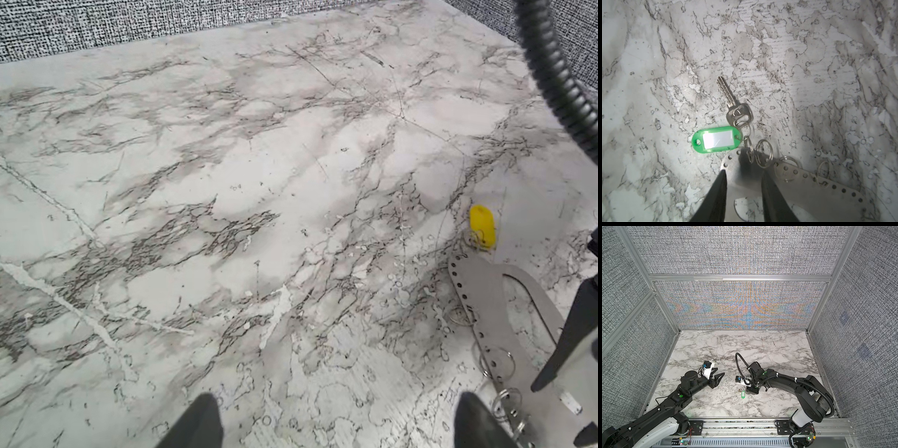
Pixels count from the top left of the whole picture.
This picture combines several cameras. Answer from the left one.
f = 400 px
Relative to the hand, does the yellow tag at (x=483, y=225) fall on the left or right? right
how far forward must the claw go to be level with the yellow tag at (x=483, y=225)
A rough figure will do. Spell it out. two hundred forty-eight millimetres
